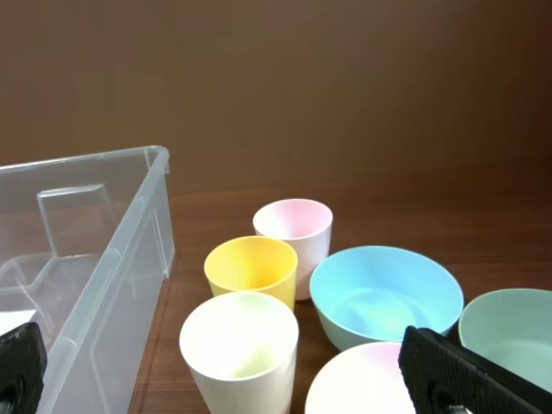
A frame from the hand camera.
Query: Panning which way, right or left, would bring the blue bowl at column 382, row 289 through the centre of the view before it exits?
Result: Right.
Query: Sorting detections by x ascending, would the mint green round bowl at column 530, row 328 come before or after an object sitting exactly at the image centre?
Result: After.
